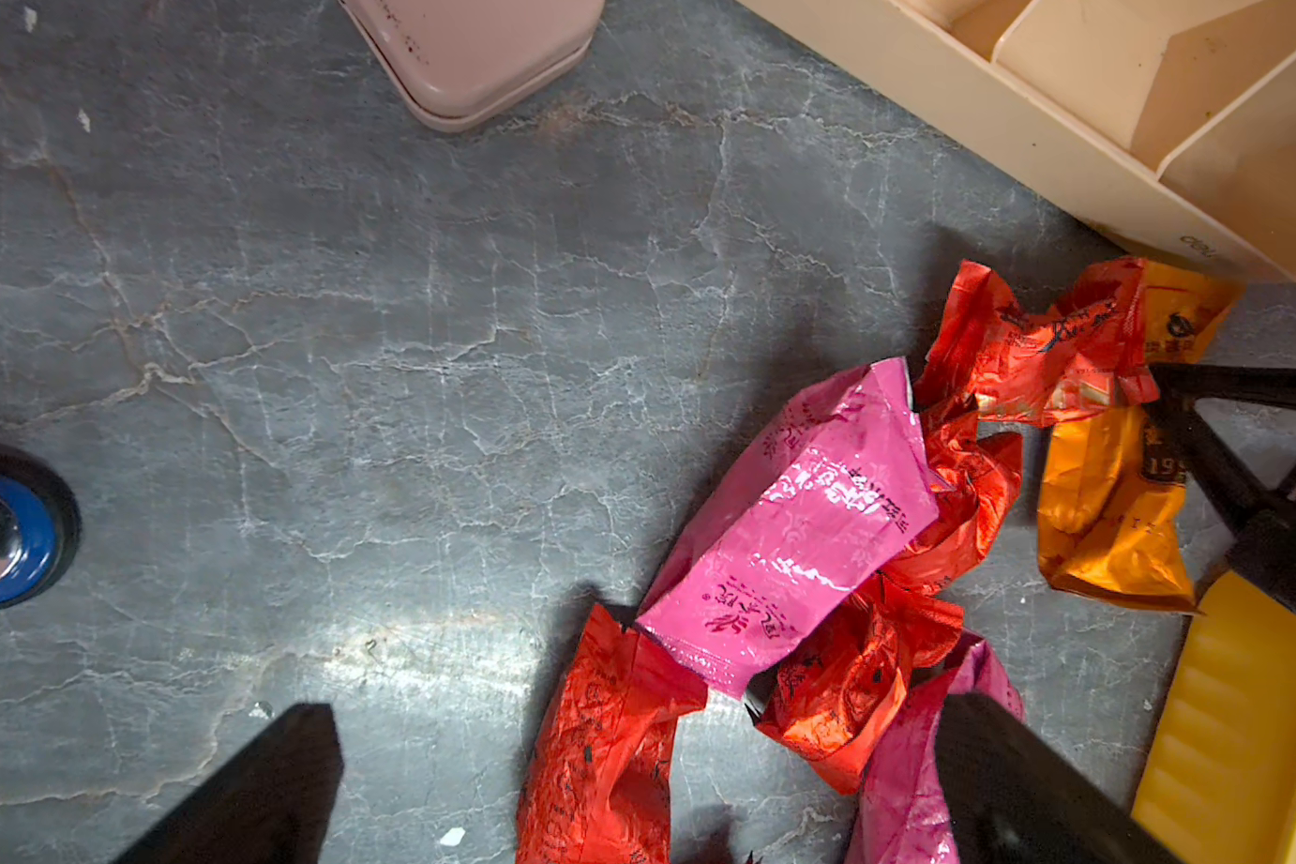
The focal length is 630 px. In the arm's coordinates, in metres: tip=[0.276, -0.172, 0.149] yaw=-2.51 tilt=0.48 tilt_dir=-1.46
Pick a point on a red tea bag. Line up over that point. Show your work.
Red tea bag: at (593, 818)
Where the gripper would land: (543, 498)
Error right in the picture ≈ 0.011 m
Error up in the picture ≈ -0.091 m
Picture right, in the arm's axes = (cos(yaw), sin(yaw)) = (cos(-2.51), sin(-2.51)) = (-0.807, -0.590)
Picture up, in the arm's axes = (-sin(yaw), cos(yaw)) = (0.590, -0.807)
Move = error right × picture right + error up × picture up = 0.011 × (-0.807, -0.590) + (-0.091) × (0.590, -0.807) = (-0.063, 0.067) m
Goal = tip + move = (0.276, -0.172) + (-0.063, 0.067) = (0.213, -0.105) m
Length of the move = √((-0.063)² + 0.067²) = 0.092 m
Already lined up (within 0.02 m)? 0.092 ≥ 0.02, so no
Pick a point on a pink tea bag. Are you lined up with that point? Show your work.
Pink tea bag: at (818, 506)
Where the gripper would land: (543, 498)
Error right in the picture ≈ 0.083 m
Error up in the picture ≈ 0.004 m
Picture right, in the arm's axes = (cos(yaw), sin(yaw)) = (cos(-2.51), sin(-2.51)) = (-0.807, -0.590)
Picture up, in the arm's axes = (-sin(yaw), cos(yaw)) = (0.590, -0.807)
Move = error right × picture right + error up × picture up = 0.083 × (-0.807, -0.590) + 0.004 × (0.590, -0.807) = (-0.065, -0.052) m
Goal = tip + move = (0.276, -0.172) + (-0.065, -0.052) = (0.211, -0.224) m
Length of the move = √((-0.065)² + (-0.052)²) = 0.083 m
Lined up (within 0.02 m)? 0.083 ≥ 0.02, so no
